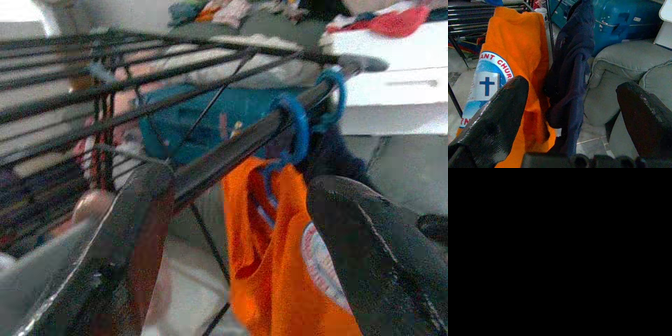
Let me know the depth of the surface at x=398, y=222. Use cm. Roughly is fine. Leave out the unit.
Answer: 7
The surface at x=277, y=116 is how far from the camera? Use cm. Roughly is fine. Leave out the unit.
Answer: 25
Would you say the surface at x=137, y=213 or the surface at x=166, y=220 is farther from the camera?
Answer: surface at x=166, y=220
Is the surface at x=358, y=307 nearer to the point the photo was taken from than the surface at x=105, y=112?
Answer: Yes
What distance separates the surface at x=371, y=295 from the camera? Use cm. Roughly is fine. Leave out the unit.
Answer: 7
